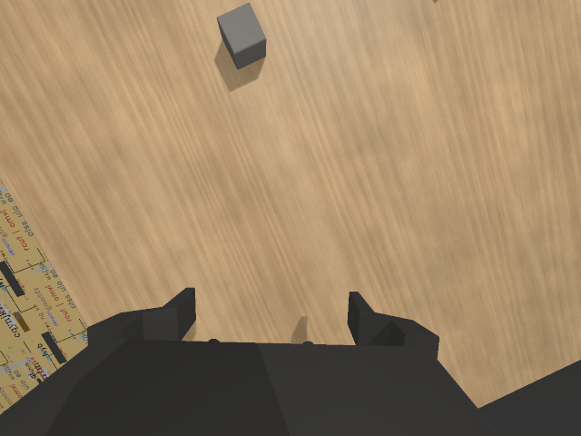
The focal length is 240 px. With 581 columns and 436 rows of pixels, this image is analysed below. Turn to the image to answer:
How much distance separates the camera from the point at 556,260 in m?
0.227

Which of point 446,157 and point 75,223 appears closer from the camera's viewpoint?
point 75,223

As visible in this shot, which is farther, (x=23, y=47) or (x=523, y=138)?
(x=523, y=138)

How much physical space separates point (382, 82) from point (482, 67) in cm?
8.4

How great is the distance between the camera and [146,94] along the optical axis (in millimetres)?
169

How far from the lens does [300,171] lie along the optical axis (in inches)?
7.43

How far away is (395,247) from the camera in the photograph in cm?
20.6

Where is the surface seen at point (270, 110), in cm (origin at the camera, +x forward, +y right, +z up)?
(18.0, -1.5, 7.9)

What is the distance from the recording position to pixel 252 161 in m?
0.183

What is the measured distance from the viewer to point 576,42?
201mm

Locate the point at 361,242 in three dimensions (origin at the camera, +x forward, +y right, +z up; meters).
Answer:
(0.202, 0.059, -0.021)

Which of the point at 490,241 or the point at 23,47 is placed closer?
the point at 23,47

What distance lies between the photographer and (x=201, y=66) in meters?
0.171

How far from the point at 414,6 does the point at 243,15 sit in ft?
0.427

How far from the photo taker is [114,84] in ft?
0.545

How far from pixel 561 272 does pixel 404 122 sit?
0.695 ft

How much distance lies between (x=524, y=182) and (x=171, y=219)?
29.6 centimetres
